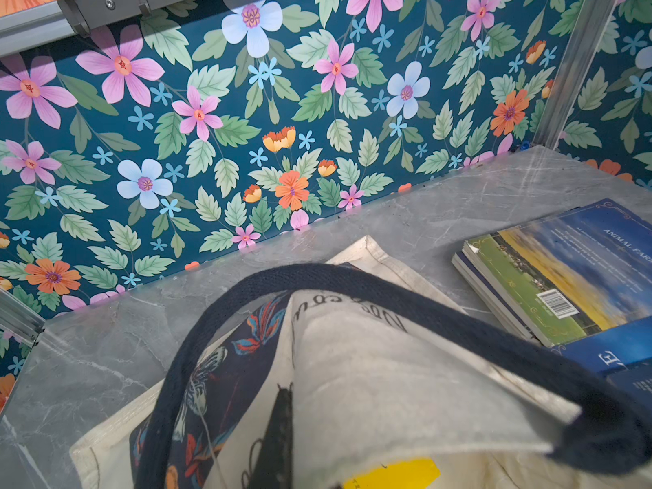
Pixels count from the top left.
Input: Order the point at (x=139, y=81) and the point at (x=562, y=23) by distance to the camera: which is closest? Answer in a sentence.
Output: Comparing the point at (x=139, y=81) with the point at (x=562, y=23), the nearer to the camera is the point at (x=139, y=81).
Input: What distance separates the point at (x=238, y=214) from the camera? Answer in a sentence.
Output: The range from the camera to the point at (x=238, y=214) is 53.2 cm.
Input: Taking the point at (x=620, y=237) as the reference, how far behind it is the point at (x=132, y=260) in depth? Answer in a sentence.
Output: How much farther the point at (x=132, y=260) is than the point at (x=620, y=237) from the camera: 13.6 cm.
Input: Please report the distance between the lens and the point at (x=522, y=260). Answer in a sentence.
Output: Judging by eye, the point at (x=522, y=260) is 36.8 cm from the camera.
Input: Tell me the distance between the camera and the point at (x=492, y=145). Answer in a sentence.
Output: The point at (x=492, y=145) appears at a camera distance of 63.1 cm.
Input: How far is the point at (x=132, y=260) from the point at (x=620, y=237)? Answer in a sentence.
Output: A straight line from the point at (x=132, y=260) to the point at (x=620, y=237) would be 75.4 cm long.
